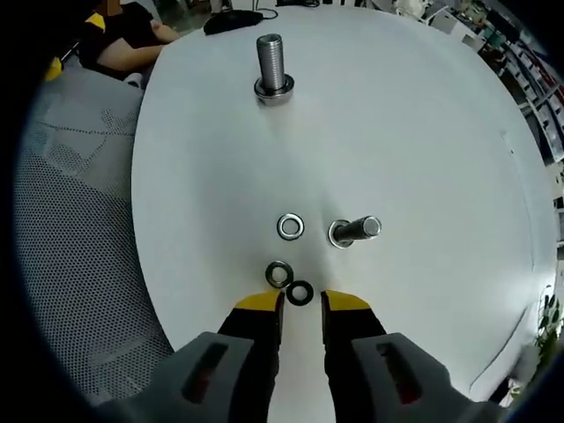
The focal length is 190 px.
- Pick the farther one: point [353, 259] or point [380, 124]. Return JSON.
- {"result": "point [380, 124]"}
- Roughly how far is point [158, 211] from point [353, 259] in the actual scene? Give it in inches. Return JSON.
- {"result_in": 6.8}
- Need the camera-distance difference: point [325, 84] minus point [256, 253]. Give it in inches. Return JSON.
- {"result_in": 1.1}
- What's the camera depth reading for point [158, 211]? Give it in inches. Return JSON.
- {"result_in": 5.4}
